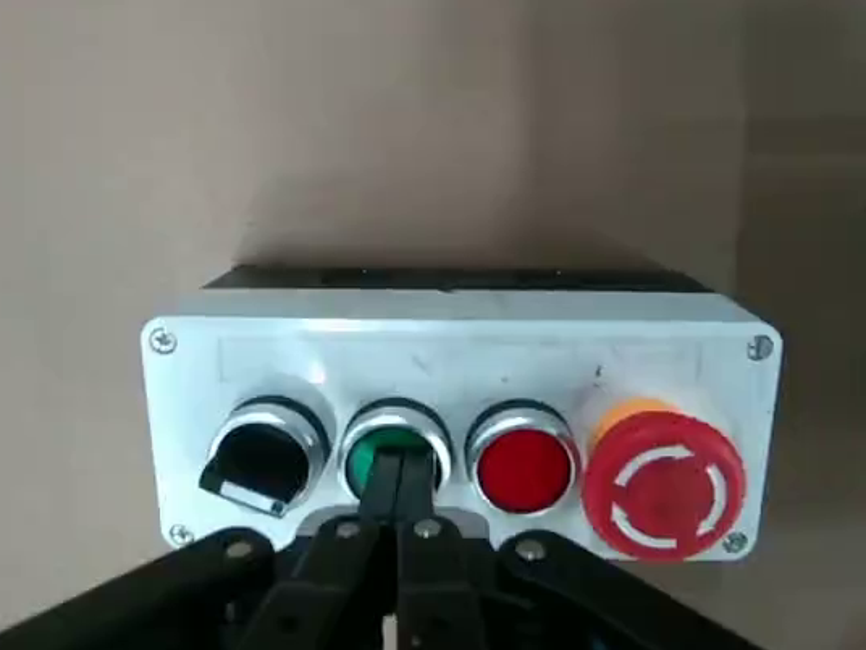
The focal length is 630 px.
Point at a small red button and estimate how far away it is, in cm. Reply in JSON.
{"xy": [525, 464], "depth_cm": 16.0}
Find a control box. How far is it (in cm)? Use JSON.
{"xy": [593, 408], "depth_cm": 16.6}
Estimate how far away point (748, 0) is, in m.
0.203
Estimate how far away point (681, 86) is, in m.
0.209
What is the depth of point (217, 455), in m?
0.154
